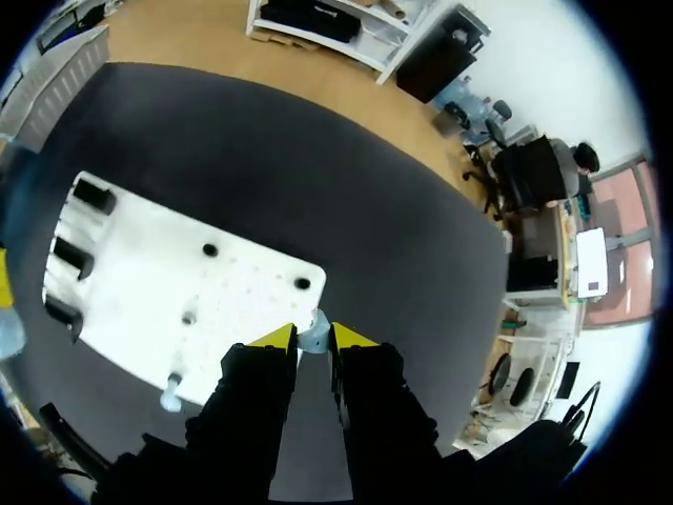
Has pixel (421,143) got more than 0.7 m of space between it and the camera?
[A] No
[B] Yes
B
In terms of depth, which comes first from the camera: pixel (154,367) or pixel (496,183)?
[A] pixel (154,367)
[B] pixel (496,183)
A
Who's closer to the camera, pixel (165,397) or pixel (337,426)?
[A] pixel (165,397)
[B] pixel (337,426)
A
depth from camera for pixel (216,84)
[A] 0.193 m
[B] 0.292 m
A
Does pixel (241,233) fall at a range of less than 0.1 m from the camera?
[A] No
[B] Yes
A
